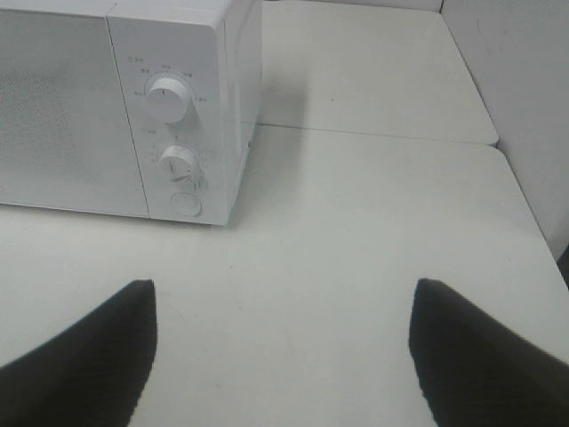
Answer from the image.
Operator: Distance of the surface at (324,159) from the lens?
Robot: 66.1 cm
Operator: How far is the surface at (123,366) from me, looking through this camera?
Robot: 9.7 cm
Operator: How far off is the surface at (417,54) from whoever took this picture?
Robot: 95.3 cm
Operator: Looking at this photo, what's the depth of the surface at (254,137)?
Robot: 69.2 cm
Operator: Please report the distance between the lens and the surface at (143,97).
Robot: 41.7 cm
Operator: Could you estimate how far the surface at (372,167) is from the camera?
Robot: 65.4 cm
Operator: What's the distance from my viewpoint to the surface at (186,195)?
Robot: 49.6 cm
